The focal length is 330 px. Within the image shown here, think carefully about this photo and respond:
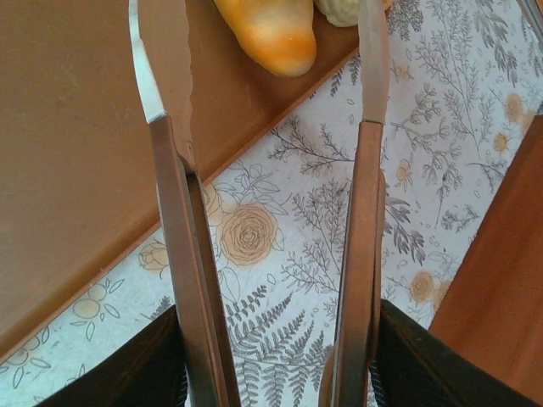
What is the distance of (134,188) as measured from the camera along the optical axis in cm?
17.6

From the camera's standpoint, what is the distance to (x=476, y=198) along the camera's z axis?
0.31 m

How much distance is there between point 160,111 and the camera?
0.302 ft

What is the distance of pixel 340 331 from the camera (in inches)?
3.02

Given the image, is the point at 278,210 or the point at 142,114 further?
the point at 278,210

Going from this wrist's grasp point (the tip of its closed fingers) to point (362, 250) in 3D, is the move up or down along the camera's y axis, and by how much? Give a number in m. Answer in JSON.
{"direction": "up", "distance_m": 0.022}

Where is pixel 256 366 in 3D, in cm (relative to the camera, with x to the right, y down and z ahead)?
(-1.1, 10.9, 22.5)

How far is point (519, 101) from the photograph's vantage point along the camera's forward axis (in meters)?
0.33

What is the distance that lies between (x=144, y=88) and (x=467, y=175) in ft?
0.98

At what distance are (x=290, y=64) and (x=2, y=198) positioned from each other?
0.522 ft

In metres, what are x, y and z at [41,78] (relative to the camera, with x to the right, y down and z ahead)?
(-0.108, -0.060, 0.153)

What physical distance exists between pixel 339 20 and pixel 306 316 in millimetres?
201

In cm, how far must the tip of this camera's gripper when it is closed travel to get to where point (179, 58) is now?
8.8

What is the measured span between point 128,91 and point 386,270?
0.735ft

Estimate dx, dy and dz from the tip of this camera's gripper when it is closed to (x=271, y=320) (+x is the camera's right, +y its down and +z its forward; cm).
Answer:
(-0.3, 4.6, 13.0)

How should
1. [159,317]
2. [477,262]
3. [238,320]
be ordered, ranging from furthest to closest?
1. [477,262]
2. [238,320]
3. [159,317]

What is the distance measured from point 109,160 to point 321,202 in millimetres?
137

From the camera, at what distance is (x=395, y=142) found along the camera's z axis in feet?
0.85

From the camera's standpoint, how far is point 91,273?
171 mm

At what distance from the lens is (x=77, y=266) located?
168 millimetres

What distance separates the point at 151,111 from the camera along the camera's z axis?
93 mm

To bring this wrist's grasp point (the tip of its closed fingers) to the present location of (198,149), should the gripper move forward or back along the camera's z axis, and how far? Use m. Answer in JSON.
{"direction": "forward", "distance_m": 0.093}

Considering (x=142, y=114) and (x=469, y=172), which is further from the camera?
(x=469, y=172)

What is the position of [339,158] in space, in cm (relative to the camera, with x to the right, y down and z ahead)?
(4.8, -3.4, 23.8)

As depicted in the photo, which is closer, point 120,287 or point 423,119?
point 120,287

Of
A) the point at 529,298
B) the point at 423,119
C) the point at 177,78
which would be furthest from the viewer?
the point at 529,298

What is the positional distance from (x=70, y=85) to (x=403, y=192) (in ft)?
0.78
